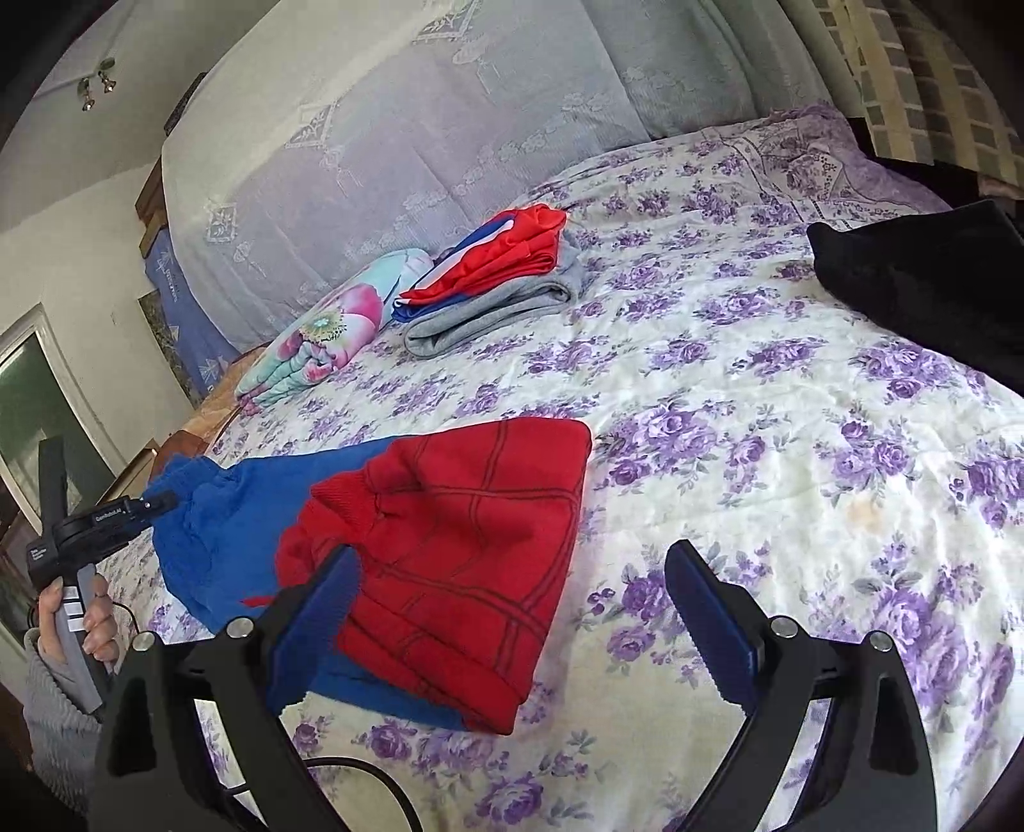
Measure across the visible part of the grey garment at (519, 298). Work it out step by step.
Physical size: about 24.0 cm
Opposite edges: (413, 355), (581, 266)
Size in pixels = sqrt((581 - 413)^2 + (355 - 266)^2) = 190 px
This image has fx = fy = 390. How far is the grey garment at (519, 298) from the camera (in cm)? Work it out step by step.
Depth = focal length * physical size / size in pixels = 390 * 24.0 / 190 = 49.3 cm
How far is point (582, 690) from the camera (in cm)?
11.1
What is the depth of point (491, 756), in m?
0.10
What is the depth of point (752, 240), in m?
0.39
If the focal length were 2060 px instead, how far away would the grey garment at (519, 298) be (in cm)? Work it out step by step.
Depth = focal length * physical size / size in pixels = 2060 * 24.0 / 190 = 260.2 cm
